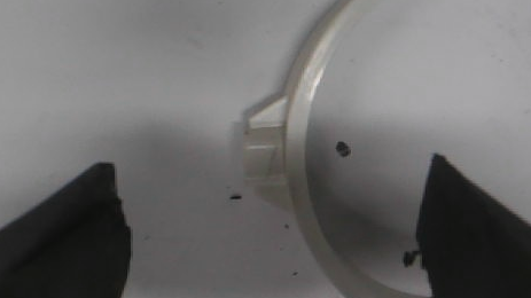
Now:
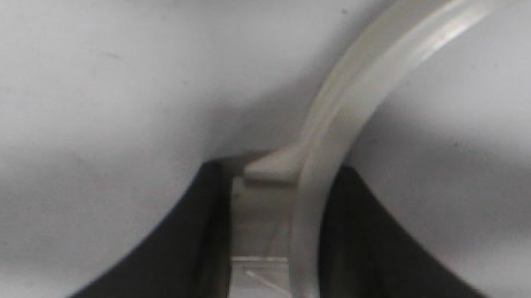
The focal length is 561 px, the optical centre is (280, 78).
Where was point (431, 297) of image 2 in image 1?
on the gripper
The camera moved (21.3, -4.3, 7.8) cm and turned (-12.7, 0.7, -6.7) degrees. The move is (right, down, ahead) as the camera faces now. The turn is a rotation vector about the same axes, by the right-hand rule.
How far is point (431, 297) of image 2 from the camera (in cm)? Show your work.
Match in image 1: it moves with the camera, so can't triangulate
Depth ≈ 7.5 cm
